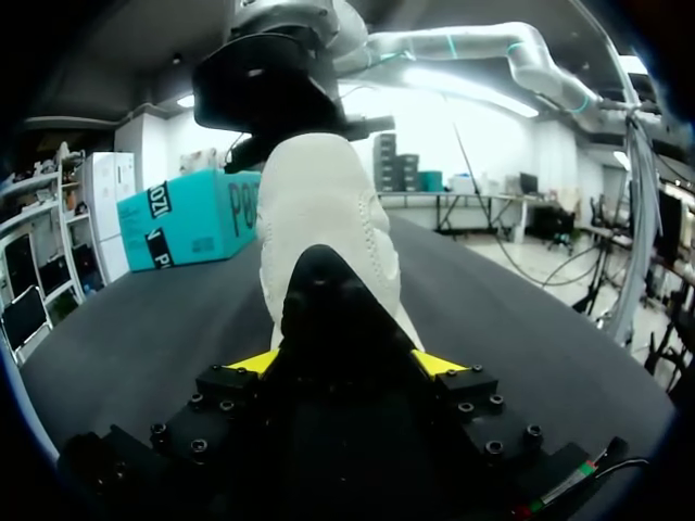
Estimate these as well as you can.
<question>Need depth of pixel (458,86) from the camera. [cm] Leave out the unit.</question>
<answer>233</answer>
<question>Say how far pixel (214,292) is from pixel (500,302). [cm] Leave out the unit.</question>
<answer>30</answer>
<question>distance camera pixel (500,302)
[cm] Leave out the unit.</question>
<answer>18</answer>
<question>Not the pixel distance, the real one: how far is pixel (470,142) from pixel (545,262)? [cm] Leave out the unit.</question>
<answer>210</answer>
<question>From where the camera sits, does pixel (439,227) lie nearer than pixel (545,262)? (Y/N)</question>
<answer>N</answer>
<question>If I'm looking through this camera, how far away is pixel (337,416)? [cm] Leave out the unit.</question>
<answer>8</answer>
